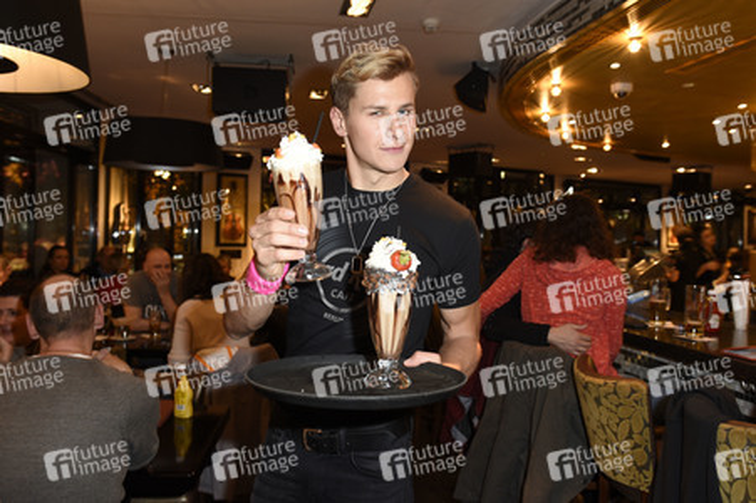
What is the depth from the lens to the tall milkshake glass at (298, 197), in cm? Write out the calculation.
Edge pixels: (292, 131), (303, 282)
Actual span across the view ≈ 24.2 cm
Apparent span = √((303 - 292)² + (282 - 131)²) = 151 px
Focal length ≈ 590 px
Depth = focal length × actual span / apparent span = 590 × 24.2 / 151 = 94.6 cm
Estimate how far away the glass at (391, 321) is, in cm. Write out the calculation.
Edge pixels: (394, 237), (382, 389)
Actual span across the view ≈ 25.3 cm
Apparent span = √((394 - 382)² + (389 - 237)²) = 152 px
Depth = focal length × actual span / apparent span = 590 × 25.3 / 152 = 98.2 cm
